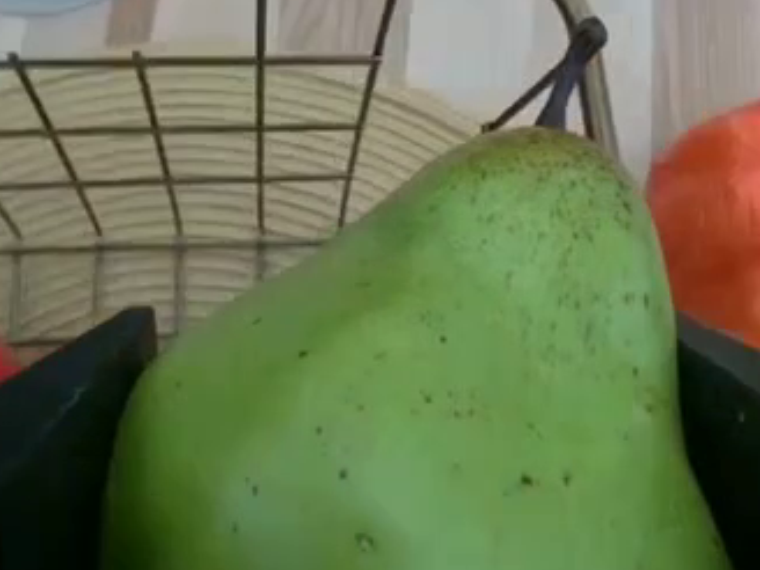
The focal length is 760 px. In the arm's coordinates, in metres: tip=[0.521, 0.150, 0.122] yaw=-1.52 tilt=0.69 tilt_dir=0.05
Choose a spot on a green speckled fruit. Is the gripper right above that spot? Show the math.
Green speckled fruit: pixel (415, 369)
Where the gripper would land: (375, 340)
Gap right in the image ~ -0.001 m
Gap up in the image ~ -0.010 m
Image right, in the arm's axes = (cos(yaw), sin(yaw)) = (cos(-1.52), sin(-1.52)) = (0.051, -0.999)
Image up, in the arm's axes = (-sin(yaw), cos(yaw)) = (0.999, 0.051)
Move = gap right * image right + gap up * image up = -0.001 * (0.051, -0.999) + (-0.010) * (0.999, 0.051) = (-0.010, 0.000) m
Goal = tip + move = (0.521, 0.150) + (-0.010, 0.000) = (0.511, 0.150) m
Distance to move = sqrt((-0.010)**2 + 0.000**2) = 0.010 m
Lined up (within 0.02 m)? 0.010 < 0.02, so yes
